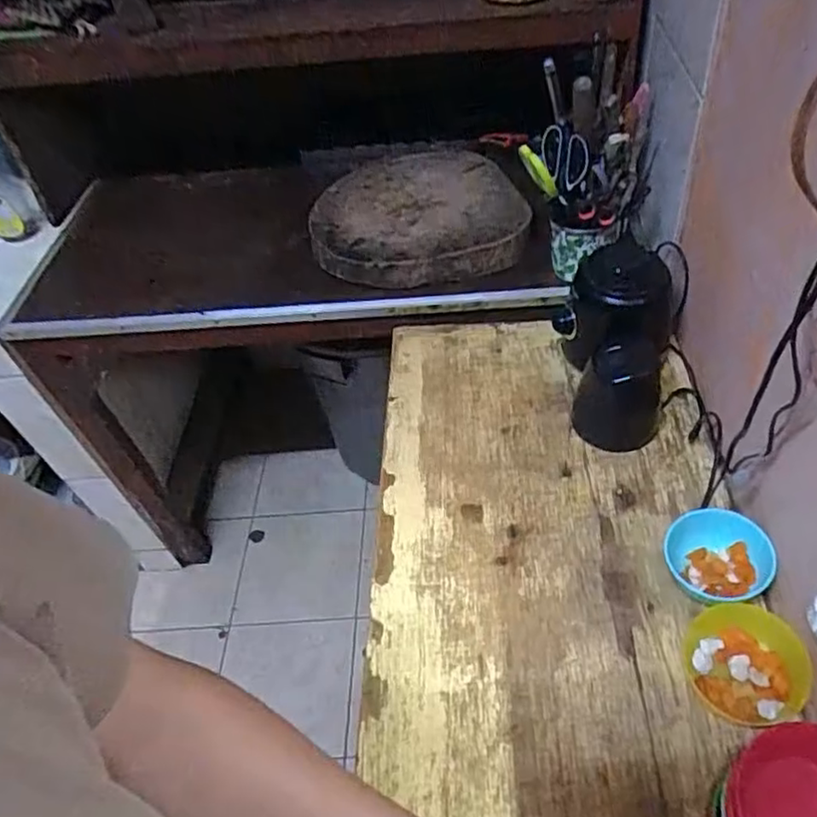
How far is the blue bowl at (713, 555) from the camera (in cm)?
75.0
